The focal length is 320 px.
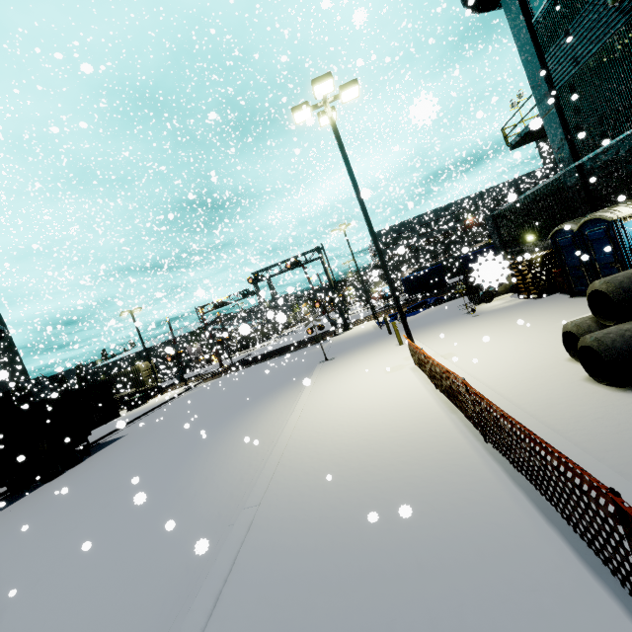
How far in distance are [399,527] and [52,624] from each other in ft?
18.9

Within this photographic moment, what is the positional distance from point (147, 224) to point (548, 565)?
17371 mm

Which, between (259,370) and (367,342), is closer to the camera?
(367,342)

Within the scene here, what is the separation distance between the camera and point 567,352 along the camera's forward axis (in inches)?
289

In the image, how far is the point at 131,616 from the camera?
4.56 metres

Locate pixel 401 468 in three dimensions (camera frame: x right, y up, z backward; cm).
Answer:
(142, -254, -527)

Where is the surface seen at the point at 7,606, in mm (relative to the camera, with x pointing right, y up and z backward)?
(-5806, -5472, -5945)

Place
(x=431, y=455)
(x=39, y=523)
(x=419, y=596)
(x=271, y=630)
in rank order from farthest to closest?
1. (x=39, y=523)
2. (x=431, y=455)
3. (x=271, y=630)
4. (x=419, y=596)

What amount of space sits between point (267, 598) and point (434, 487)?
2.56 meters

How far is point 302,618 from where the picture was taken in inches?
129

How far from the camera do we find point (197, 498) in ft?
24.8

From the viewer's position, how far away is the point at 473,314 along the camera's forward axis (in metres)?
17.1

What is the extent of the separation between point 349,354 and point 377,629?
49.6 ft

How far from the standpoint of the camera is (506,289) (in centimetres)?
1869

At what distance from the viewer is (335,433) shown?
7715mm

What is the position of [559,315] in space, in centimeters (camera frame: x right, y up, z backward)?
(864, 2, -1121)

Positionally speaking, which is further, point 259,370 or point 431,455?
point 259,370

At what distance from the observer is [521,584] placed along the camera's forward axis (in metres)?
2.86

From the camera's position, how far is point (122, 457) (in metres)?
14.2

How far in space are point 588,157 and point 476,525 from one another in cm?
1474

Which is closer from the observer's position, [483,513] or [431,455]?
[483,513]

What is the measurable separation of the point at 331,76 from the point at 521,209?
1361 cm

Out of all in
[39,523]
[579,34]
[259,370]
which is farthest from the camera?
[259,370]
